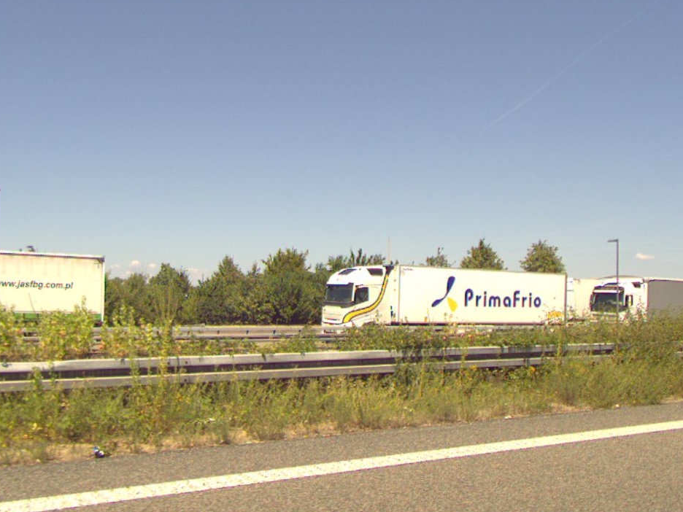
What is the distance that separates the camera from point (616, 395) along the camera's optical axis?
420 inches

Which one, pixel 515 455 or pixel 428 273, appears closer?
pixel 515 455

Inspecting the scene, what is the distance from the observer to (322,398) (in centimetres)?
858

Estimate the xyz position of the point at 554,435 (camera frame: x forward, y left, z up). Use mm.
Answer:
(7800, -2214, -1824)

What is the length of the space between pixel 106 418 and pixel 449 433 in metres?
3.47

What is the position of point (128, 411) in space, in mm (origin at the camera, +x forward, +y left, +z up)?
(7001, 2161, -1511)

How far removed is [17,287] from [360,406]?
1132 inches

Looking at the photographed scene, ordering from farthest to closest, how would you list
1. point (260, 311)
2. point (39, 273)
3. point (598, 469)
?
point (260, 311), point (39, 273), point (598, 469)

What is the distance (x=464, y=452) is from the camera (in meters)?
6.72

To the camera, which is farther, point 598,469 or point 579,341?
point 579,341

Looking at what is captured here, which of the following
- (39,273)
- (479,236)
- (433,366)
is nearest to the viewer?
(433,366)

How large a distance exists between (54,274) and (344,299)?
14.3m

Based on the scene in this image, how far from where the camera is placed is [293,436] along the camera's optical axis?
7.27m

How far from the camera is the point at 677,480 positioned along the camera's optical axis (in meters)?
6.12

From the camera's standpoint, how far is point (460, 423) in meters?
8.25

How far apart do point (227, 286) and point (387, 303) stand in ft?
76.0

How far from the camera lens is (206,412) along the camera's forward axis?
23.9 feet

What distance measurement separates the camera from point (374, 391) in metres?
8.81

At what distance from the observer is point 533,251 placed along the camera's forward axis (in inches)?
2659

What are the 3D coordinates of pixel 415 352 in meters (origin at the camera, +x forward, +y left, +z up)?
(10.13, -1.00, -1.29)

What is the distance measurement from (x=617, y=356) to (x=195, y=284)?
49.0m

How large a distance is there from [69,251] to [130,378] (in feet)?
93.5

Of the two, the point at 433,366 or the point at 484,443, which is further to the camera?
the point at 433,366
